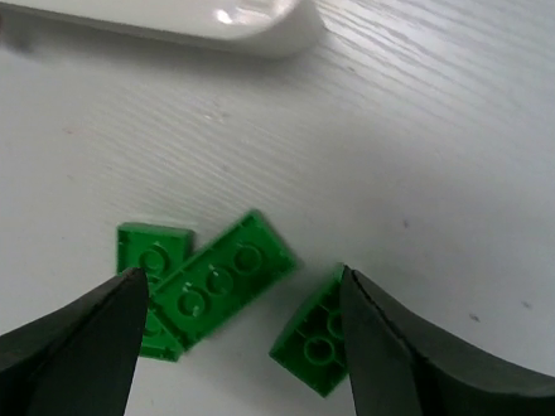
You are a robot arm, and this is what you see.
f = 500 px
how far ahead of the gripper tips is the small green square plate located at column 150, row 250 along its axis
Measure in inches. Around 2.0 inches.
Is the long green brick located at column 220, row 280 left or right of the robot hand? Left.
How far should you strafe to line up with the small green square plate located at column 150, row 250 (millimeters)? Left 45 millimeters.
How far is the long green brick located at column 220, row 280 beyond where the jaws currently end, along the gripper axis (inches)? Around 1.5 inches.
